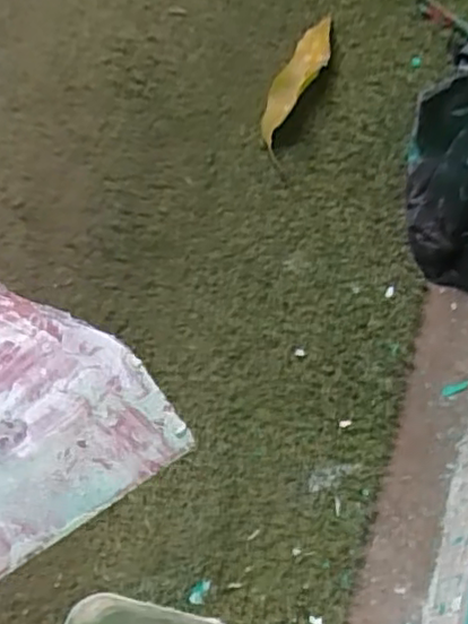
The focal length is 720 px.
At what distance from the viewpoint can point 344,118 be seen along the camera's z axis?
85.2 cm

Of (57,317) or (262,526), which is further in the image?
(262,526)

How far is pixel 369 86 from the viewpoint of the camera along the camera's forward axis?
871 mm

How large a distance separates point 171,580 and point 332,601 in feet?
0.48

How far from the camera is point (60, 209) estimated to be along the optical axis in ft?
2.76

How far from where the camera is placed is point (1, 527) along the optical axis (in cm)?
27.1

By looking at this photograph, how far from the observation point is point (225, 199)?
31.98 inches

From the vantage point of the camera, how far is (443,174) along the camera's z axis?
0.72 m

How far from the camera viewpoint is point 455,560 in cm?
61.9

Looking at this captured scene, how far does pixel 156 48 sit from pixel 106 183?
183 millimetres

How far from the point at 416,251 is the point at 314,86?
233mm

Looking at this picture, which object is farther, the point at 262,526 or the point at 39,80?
the point at 39,80

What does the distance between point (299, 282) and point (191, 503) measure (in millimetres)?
257

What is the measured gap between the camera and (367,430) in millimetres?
678

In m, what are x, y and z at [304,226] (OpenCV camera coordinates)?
(0.077, -0.084, 0.792)

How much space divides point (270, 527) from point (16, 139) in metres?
0.53

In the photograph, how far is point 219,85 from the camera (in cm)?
88.0

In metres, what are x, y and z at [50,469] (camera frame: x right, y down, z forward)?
(-0.071, 0.062, 0.281)

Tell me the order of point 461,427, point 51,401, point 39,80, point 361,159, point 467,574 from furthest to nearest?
1. point 39,80
2. point 361,159
3. point 461,427
4. point 467,574
5. point 51,401

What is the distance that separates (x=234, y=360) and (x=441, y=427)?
21.6cm

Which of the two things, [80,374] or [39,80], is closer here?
[80,374]

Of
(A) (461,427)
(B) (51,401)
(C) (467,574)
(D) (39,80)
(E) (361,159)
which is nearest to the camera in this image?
(B) (51,401)

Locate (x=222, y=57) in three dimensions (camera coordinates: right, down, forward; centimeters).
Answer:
(-0.9, -27.7, 89.9)
